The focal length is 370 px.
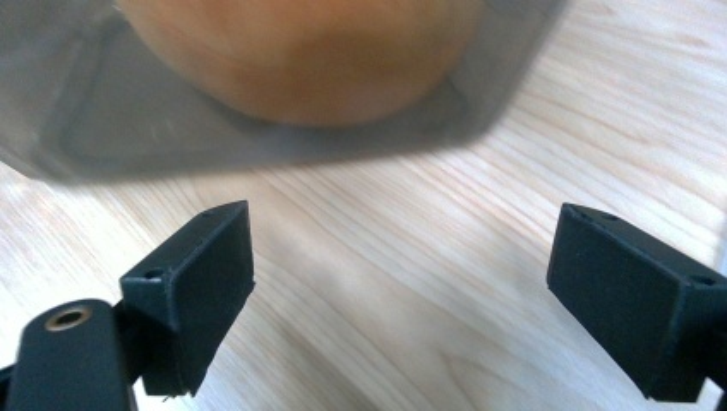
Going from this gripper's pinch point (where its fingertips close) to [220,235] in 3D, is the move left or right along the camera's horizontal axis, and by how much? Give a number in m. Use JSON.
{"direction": "left", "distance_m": 0.038}

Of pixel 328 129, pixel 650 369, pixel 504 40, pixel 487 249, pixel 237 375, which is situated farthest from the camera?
pixel 504 40

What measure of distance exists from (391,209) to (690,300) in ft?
0.295

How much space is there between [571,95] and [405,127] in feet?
0.271

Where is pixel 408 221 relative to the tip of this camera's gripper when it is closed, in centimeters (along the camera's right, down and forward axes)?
(0.8, -0.3, 2.2)

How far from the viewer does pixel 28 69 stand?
18.1cm

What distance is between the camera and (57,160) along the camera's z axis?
150mm

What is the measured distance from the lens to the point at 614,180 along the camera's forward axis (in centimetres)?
14.6

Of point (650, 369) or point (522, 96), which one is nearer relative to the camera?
point (650, 369)

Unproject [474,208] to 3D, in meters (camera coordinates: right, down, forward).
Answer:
(0.042, 0.001, 0.138)

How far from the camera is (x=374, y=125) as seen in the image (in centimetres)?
16.0

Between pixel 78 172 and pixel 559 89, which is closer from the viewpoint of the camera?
pixel 78 172

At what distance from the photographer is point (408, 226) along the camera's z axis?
0.437ft

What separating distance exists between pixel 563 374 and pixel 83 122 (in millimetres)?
207

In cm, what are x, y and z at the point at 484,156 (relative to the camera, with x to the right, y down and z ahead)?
(5.0, -2.0, 15.2)

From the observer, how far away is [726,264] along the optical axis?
126 mm

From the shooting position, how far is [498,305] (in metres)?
0.118

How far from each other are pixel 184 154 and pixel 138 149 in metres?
0.020

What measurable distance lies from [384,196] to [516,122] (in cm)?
7.2

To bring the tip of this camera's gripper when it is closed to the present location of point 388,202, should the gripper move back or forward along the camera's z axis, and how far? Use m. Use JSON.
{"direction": "forward", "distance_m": 0.026}

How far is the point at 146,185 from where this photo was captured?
0.469 ft

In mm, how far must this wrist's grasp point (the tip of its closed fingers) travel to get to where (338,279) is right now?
25

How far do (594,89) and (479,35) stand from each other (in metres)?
0.065

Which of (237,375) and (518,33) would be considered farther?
(518,33)

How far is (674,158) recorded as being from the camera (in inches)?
6.02

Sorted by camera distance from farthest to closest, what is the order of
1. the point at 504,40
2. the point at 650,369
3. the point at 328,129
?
the point at 504,40 → the point at 328,129 → the point at 650,369

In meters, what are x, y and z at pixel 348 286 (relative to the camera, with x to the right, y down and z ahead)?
(-0.004, 0.026, 0.121)
